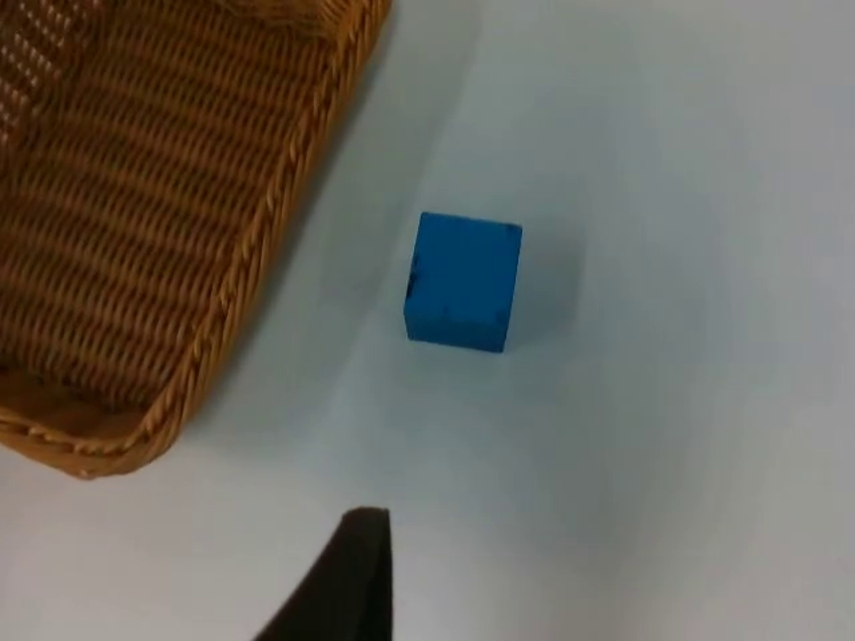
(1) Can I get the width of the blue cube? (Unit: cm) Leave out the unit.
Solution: 4.8
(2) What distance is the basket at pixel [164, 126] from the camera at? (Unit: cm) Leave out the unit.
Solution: 44.7
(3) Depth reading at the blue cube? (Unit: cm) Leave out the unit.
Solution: 37.4
